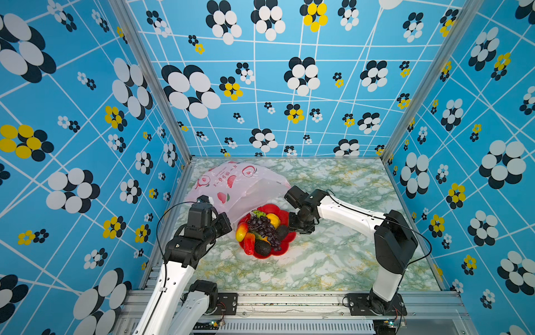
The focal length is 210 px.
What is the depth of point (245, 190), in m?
0.897
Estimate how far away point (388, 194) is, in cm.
106.4
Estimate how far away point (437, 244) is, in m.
0.843
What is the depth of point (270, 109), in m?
1.036
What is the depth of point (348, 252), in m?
0.879
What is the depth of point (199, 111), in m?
1.034
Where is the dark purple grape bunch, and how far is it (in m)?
(261, 224), 0.849 m
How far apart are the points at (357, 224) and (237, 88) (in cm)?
77.5
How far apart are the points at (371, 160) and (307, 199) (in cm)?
76.7
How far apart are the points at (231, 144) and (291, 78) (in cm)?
50.2
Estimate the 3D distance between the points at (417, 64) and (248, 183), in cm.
87.7
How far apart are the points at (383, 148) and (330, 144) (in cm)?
32.0
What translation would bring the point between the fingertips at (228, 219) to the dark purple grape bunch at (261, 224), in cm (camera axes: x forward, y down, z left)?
8.1, 3.8, -12.2
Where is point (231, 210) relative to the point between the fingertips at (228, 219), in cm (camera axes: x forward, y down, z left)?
10.4, -1.6, 0.8
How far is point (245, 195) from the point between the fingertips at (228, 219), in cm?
15.6
